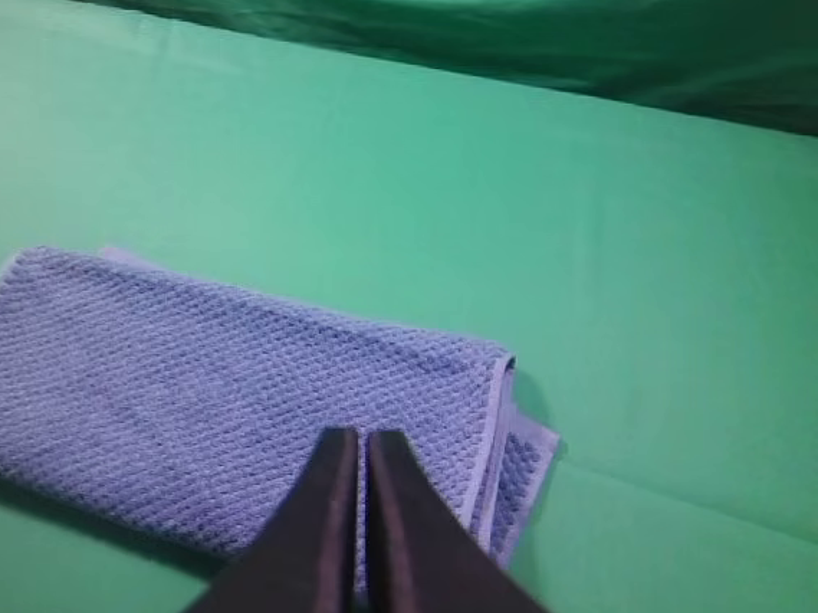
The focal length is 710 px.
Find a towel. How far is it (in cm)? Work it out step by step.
Location: (161, 400)
Opposite edges: (202, 549), (263, 295)
Size in pixels = sqrt((263 - 202)**2 + (549 - 295)**2) = 261 px
Real size ~ 18.1 cm
Depth = focal length * real size / size in pixels = 710 * 18.1 / 261 = 49.2 cm
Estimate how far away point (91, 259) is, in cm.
57.2
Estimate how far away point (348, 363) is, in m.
0.50
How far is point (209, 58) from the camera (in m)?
0.76
